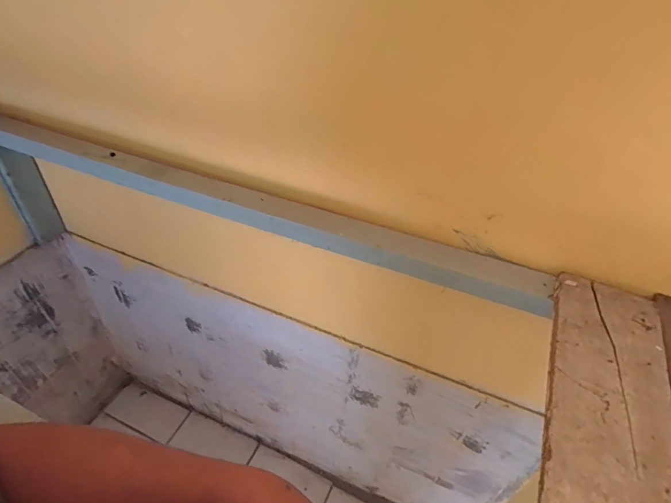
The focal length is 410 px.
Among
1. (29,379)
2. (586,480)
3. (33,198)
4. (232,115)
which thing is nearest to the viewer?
(586,480)

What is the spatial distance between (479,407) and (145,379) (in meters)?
1.159

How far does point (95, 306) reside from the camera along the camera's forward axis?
1.212m

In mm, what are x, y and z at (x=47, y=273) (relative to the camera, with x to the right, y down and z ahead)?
(-757, 59, 1063)

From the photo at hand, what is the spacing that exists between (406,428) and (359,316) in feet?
1.209

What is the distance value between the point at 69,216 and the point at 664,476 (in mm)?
1123

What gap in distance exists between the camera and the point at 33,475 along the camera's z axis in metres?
0.302

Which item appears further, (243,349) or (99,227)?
(243,349)

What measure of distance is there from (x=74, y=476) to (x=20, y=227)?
2.814 feet

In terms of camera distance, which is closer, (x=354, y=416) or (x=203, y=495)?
(x=203, y=495)

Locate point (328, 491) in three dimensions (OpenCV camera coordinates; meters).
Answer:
(-0.024, 0.766, 1.296)

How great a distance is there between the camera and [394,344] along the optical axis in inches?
33.79

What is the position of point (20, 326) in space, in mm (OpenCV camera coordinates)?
(-837, 199, 1072)

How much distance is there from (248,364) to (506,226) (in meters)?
0.807

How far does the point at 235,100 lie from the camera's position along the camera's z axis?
1.753ft

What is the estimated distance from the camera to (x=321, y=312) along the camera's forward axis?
878 millimetres

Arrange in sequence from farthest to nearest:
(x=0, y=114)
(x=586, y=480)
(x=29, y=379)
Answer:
(x=29, y=379)
(x=0, y=114)
(x=586, y=480)

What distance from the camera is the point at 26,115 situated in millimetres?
741

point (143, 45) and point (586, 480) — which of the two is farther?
point (143, 45)

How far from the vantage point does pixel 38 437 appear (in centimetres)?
31.3

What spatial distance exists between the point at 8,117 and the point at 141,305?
571mm

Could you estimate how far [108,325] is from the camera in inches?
50.16

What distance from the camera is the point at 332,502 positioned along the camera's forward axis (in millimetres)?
1278
